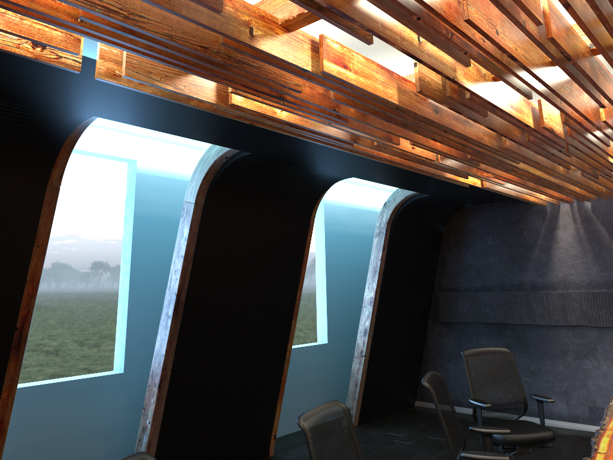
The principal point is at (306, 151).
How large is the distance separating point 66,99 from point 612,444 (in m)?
4.20

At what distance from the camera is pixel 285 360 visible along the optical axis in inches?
237

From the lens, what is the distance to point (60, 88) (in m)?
3.13

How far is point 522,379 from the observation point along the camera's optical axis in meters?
7.38

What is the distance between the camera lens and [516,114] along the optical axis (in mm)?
3450

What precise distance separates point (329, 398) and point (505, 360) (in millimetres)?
3187

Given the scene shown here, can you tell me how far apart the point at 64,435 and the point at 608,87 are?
17.4 ft

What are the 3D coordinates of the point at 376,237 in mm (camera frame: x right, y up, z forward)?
(997, -1223, 7444)

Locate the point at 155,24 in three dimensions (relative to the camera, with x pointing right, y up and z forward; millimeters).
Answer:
(-641, 536, 2227)

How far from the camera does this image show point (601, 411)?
670 cm

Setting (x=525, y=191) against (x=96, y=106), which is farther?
(x=525, y=191)

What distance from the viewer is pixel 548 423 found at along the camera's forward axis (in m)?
7.06

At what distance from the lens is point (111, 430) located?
5159mm

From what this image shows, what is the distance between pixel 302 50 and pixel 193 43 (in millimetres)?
548

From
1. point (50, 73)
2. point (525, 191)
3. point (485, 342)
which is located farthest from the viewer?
point (485, 342)

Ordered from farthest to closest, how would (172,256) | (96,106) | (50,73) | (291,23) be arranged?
1. (172,256)
2. (96,106)
3. (50,73)
4. (291,23)

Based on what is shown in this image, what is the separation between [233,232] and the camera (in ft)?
17.4

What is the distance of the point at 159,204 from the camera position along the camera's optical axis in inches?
238

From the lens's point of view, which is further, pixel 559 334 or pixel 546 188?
pixel 559 334

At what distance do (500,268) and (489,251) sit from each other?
0.29 m

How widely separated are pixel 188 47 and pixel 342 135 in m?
1.74

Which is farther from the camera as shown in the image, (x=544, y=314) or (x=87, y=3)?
(x=544, y=314)

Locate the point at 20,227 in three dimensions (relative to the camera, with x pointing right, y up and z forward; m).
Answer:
(-2.08, -0.55, 3.82)
